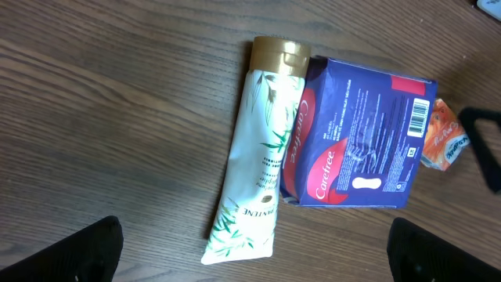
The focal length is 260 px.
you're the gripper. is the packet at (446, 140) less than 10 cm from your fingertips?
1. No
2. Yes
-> 1.
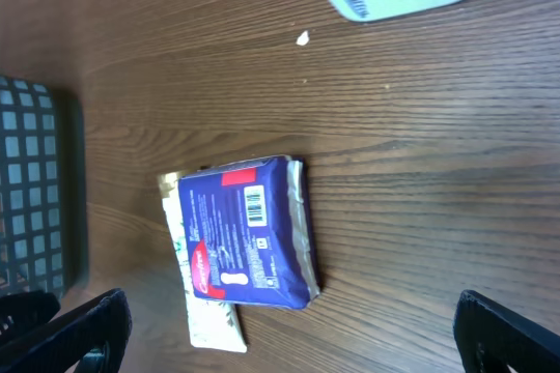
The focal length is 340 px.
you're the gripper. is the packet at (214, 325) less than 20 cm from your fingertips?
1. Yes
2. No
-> 2.
